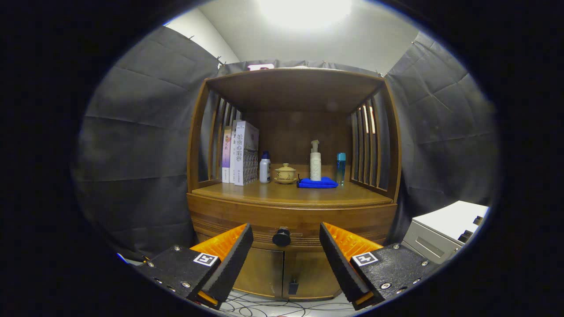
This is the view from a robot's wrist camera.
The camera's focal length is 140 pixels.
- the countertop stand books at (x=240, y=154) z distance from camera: 49.1 centimeters
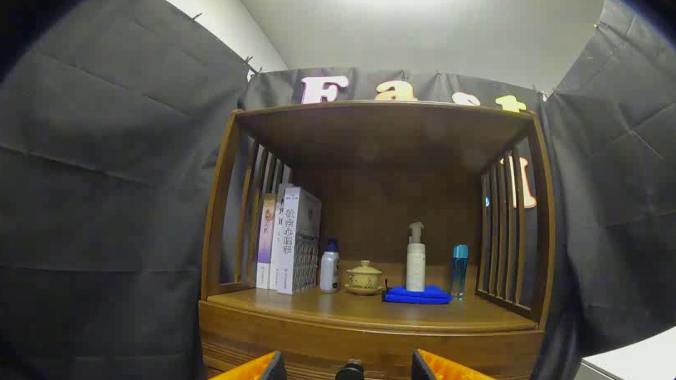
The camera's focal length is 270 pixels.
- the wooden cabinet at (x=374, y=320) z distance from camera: 32.8 centimeters
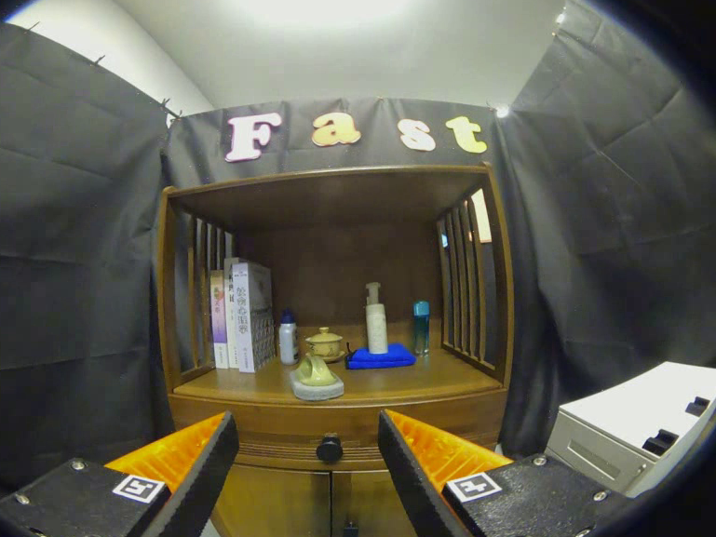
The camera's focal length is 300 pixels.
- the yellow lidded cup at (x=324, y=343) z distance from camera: 62.3 centimeters
